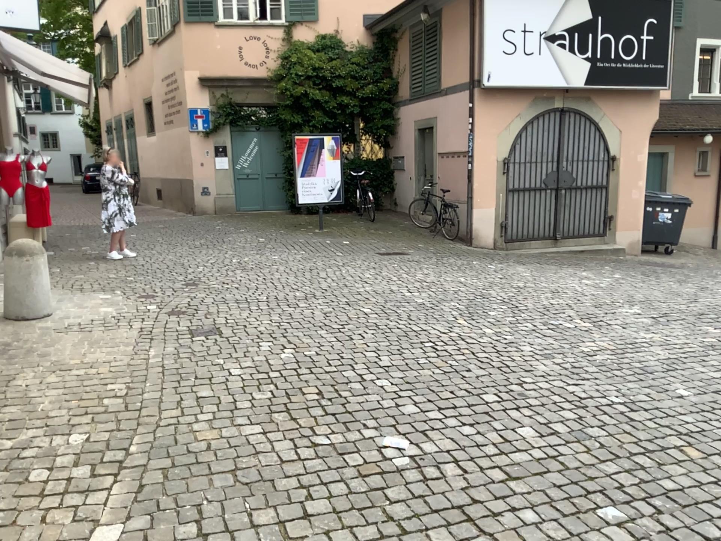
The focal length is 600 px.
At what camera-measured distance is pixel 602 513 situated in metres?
2.59

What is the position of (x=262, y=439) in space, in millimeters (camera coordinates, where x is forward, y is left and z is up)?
(3123, 484, -883)

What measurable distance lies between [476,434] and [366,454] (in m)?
0.66

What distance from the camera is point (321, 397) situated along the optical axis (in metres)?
3.70

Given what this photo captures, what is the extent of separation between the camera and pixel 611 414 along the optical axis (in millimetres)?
3615

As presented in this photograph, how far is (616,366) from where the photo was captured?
448 centimetres

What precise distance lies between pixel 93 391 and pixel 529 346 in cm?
326

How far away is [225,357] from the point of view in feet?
14.3

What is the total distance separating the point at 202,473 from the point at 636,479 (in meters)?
2.07

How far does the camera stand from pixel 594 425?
345 centimetres

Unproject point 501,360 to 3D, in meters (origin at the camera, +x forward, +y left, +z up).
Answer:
(4.51, -1.11, -0.68)

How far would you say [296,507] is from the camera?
253 cm

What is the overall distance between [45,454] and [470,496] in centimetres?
204

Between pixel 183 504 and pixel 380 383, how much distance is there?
5.61ft

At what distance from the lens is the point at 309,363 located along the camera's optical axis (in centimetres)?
431

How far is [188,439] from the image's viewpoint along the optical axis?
10.2 feet

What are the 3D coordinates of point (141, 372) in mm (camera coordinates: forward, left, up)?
(4008, 1435, -679)
